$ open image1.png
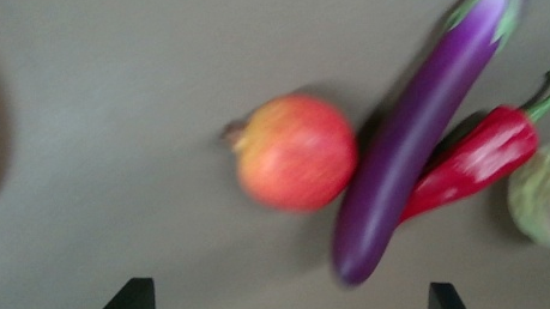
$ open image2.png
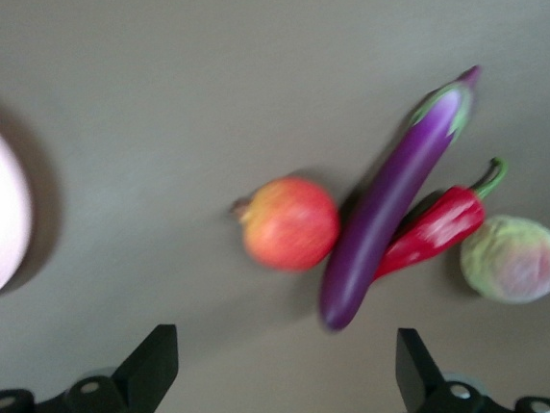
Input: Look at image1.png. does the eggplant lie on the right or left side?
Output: Right
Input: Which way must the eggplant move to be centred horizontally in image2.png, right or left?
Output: Left
